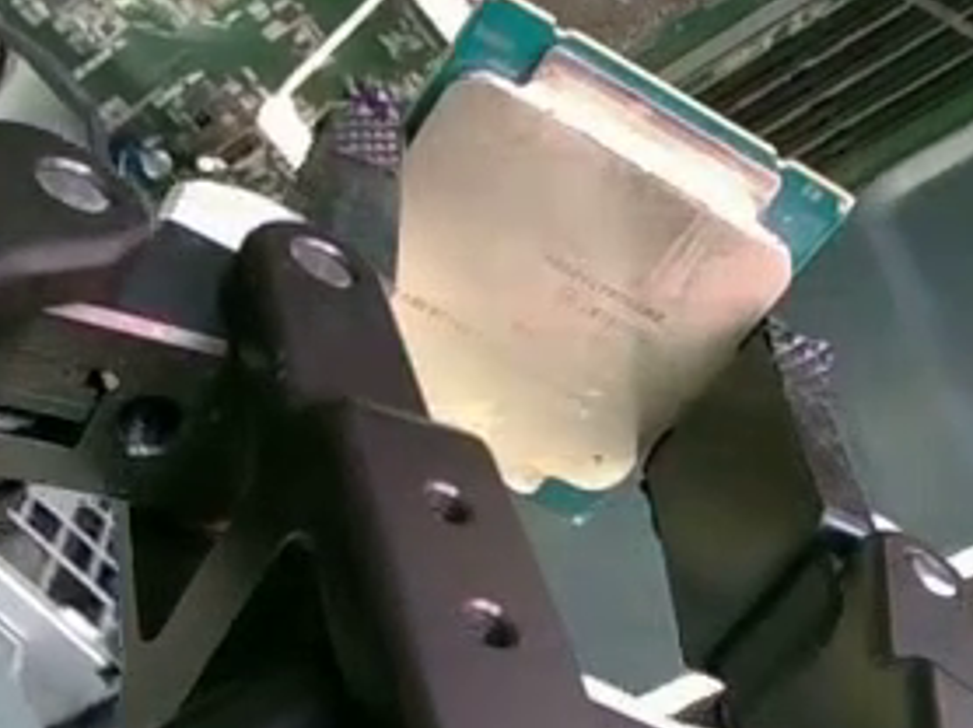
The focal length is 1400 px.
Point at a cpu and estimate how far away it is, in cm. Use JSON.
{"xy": [579, 239], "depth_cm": 14.3}
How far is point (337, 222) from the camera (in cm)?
12.5
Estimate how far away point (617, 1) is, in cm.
34.2
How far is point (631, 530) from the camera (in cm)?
32.1
